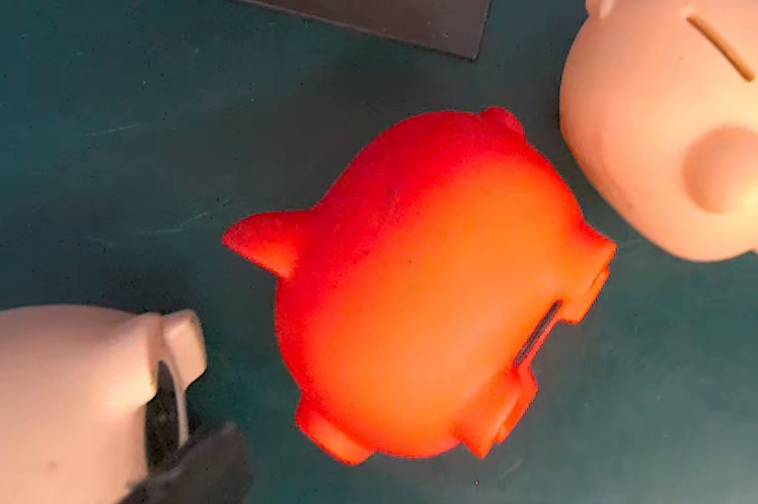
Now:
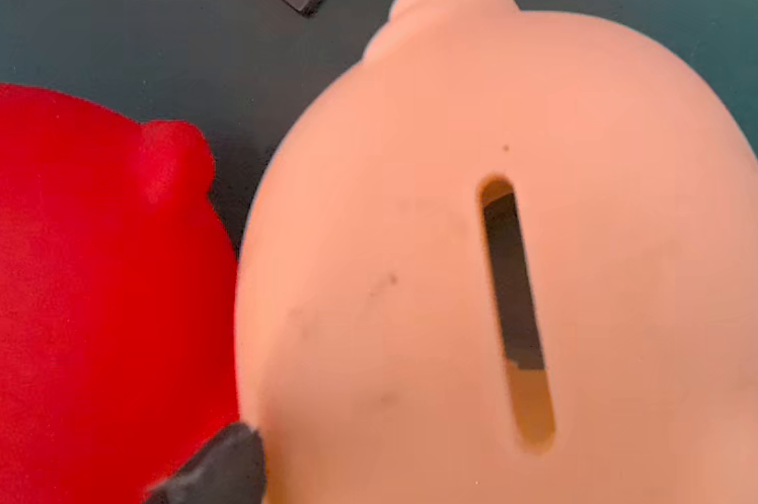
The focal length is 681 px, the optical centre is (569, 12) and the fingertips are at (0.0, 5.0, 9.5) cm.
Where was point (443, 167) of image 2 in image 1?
[662, 20]
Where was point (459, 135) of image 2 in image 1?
[666, 10]
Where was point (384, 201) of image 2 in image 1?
[651, 38]
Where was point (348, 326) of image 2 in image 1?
[672, 82]
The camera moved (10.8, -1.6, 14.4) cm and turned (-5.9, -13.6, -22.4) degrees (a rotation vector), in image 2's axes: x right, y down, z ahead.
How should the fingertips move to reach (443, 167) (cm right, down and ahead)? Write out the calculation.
In image 1: (662, 20)
Lens distortion: small
Without the rotation = (662, 20) rotated by (5.9, 13.6, 22.4) degrees = (835, 19)
Parallax in x = 835 - 443 = 392 px
Pixels from centre = 835 - 569 = 266 px
Depth = (focal length · move right - pixels from centre · move ahead) / parallax = (681 · 10.8 - 266 · 14.4) / 392 = (7354.8 - 3830.4) / 392 = 3524.4 / 392 = 9.0 cm
Right of the camera = (x - centre x) · depth / focal length = (443 - 569) · 9.0 / 681 = -1.7 cm
Down from the camera = (y - centre y) · depth / focal length = (167 - 12) · 9.0 / 681 = 2.0 cm
Offset = (right, down, depth) - fingertips = (-1.7, 2.0, 9.0) - (0.0, 5.0, 9.5) = (-1.7, -3.0, -0.5) cm
Between the fingers? no
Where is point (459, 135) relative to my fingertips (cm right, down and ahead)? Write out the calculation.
In image 1: (666, 10)
Lens distortion: small
Without the rotation = (666, 10) rotated by (5.9, 13.6, 22.4) degrees = (843, 11)
Parallax in x = 843 - 459 = 384 px
Pixels from centre = 843 - 569 = 274 px
Depth = (focal length · move right - pixels from centre · move ahead) / parallax = (681 · 10.8 - 274 · 14.4) / 384 = (7354.8 - 3945.6) / 384 = 3409.2 / 384 = 8.9 cm
Right of the camera = (x - centre x) · depth / focal length = (459 - 569) · 8.9 / 681 = -1.4 cm
Down from the camera = (y - centre y) · depth / focal length = (135 - 12) · 8.9 / 681 = 1.6 cm
Offset = (right, down, depth) - fingertips = (-1.4, 1.6, 8.9) - (0.0, 5.0, 9.5) = (-1.4, -3.4, -0.6) cm
Between the fingers? no
